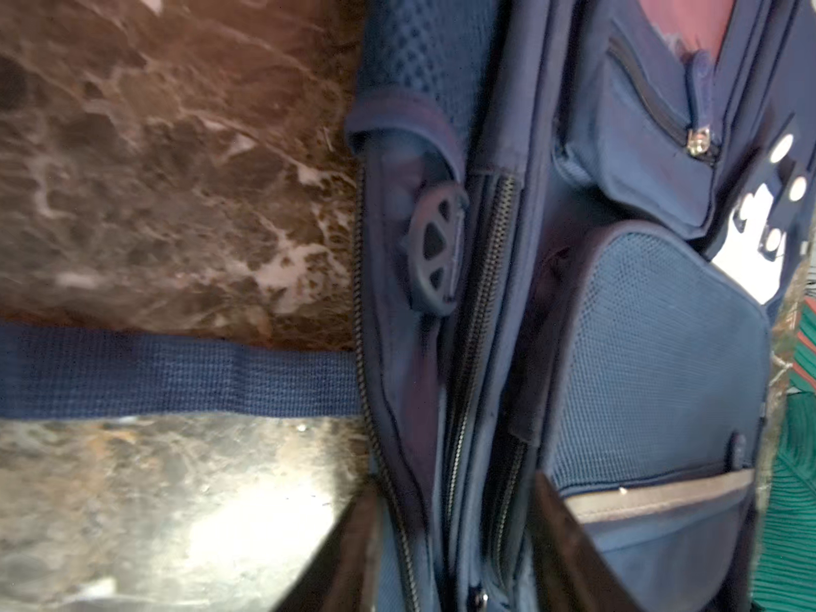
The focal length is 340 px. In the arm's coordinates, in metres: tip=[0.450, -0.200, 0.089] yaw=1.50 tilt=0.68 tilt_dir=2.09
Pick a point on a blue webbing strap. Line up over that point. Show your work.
Blue webbing strap: at (45, 373)
Going straight down, the gripper lands at: (433, 477)
Error right in the picture ≈ -0.088 m
Error up in the picture ≈ 0.032 m
Picture right, in the arm's axes = (cos(yaw), sin(yaw)) = (cos(1.50), sin(1.50)) = (0.071, 0.997)
Picture up, in the arm's axes = (-sin(yaw), cos(yaw)) = (-0.997, 0.071)
Move = error right × picture right + error up × picture up = -0.088 × (0.071, 0.997) + 0.032 × (-0.997, 0.071) = (-0.038, -0.085) m
Goal = tip + move = (0.450, -0.200) + (-0.038, -0.085) = (0.412, -0.285) m
Length of the move = √((-0.038)² + (-0.085)²) = 0.093 m
Lined up before the move (within 0.02 m)? 0.093 ≥ 0.02, so no
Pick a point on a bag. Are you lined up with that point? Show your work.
Bag: at (589, 145)
Going straight down, the gripper lands at: (433, 477)
Error right in the picture ≈ 0.062 m
Error up in the picture ≈ 0.097 m
Picture right, in the arm's axes = (cos(yaw), sin(yaw)) = (cos(1.50), sin(1.50)) = (0.071, 0.997)
Picture up, in the arm's axes = (-sin(yaw), cos(yaw)) = (-0.997, 0.071)
Move = error right × picture right + error up × picture up = 0.062 × (0.071, 0.997) + 0.097 × (-0.997, 0.071) = (-0.092, 0.069) m
Goal = tip + move = (0.450, -0.200) + (-0.092, 0.069) = (0.358, -0.131) m
Length of the move = √((-0.092)² + 0.069²) = 0.115 m
Lined up (within 0.02 m)? 0.115 ≥ 0.02, so no
